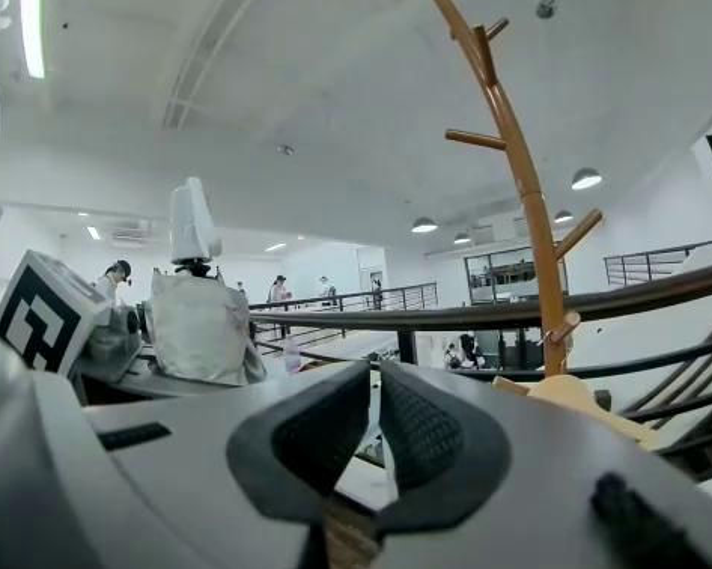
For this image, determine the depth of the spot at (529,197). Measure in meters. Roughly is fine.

Approx. 0.25 meters.

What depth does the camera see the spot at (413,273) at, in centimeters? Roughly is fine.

Approx. 602 centimeters.

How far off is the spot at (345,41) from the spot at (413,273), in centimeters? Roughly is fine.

Approx. 525 centimeters.

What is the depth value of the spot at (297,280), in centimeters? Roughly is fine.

Approx. 544 centimeters.

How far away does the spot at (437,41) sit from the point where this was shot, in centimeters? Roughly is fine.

Approx. 156 centimeters.

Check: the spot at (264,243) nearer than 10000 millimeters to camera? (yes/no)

Yes.

